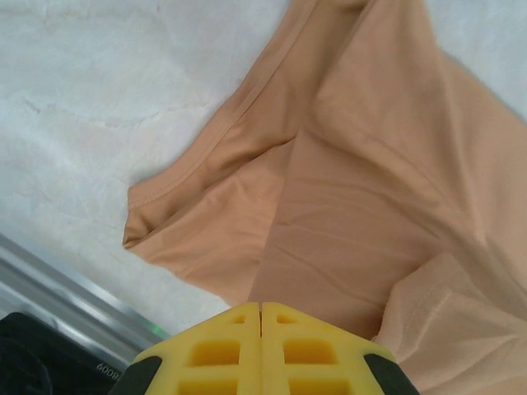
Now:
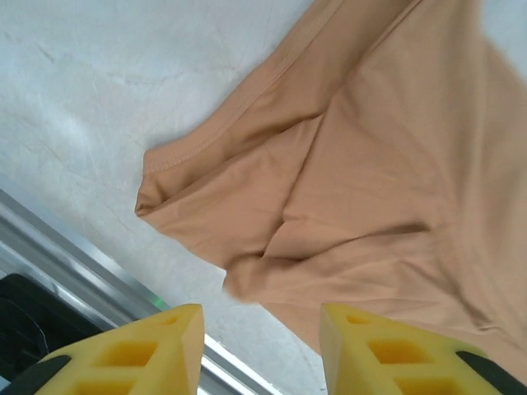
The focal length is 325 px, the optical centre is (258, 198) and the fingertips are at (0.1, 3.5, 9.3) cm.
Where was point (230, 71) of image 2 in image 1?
[201, 107]
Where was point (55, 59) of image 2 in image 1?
[40, 110]
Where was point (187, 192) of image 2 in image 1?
[170, 222]
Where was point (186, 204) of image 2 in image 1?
[169, 233]
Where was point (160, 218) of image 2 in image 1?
[146, 248]
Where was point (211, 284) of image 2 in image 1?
[202, 307]
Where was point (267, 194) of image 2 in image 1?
[246, 218]
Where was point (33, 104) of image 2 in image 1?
[23, 153]
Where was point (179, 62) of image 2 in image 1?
[154, 103]
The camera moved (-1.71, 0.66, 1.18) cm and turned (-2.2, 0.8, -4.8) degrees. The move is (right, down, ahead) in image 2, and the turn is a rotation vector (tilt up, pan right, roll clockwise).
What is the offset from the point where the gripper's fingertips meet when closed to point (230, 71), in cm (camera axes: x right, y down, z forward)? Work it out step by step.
Match in image 1: (201, 107)
Lens distortion: small
With the camera's turn undone = (201, 107) rotated by (2.2, -0.8, 4.8) degrees = (204, 88)
Disparity in x = 204 - 230 = -26 px
Pixels from centre = 204 - 258 = -54 px
Depth = (focal length * move right - pixels from centre * move ahead) / disparity = (325 * (-1.71) - (-54) * 1.18) / (-26) = (-555.75 - (-63.72)) / (-26) = -492.03 / (-26) = 18.9 cm
Right of the camera = (x - centre x) * depth / focal length = (230 - 258) * 18.9 / 325 = -1.6 cm
Down from the camera = (y - centre y) * depth / focal length = (71 - 198) * 18.9 / 325 = -7.4 cm
Offset = (right, down, depth) - fingertips = (-1.6, -7.4, 18.9) - (0.1, 3.5, 9.3) = (-1.7, -10.9, 9.6) cm
Would the fingertips close on that exact spot? no
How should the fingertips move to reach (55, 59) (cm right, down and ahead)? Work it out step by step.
Match in image 1: (40, 110)
Lens distortion: small
With the camera's turn undone = (40, 110) rotated by (2.2, -0.8, 4.8) degrees = (39, 77)
Disparity in y = 77 - 59 = 18 px
Pixels from centre = 77 - 198 = -121 px
Depth = (focal length * move down - pixels from centre * move ahead) / disparity = (325 * 0.66 - (-121) * 1.18) / 18 = (214.5 - (-142.78)) / 18 = 357.28 / 18 = 19.8 cm
Right of the camera ≈ -12.6 cm
Down from the camera ≈ -8.6 cm
Offset = (right, down, depth) - fingertips = (-12.6, -8.6, 19.8) - (0.1, 3.5, 9.3) = (-12.7, -12.1, 10.5) cm
Would the fingertips close on that exact spot? no
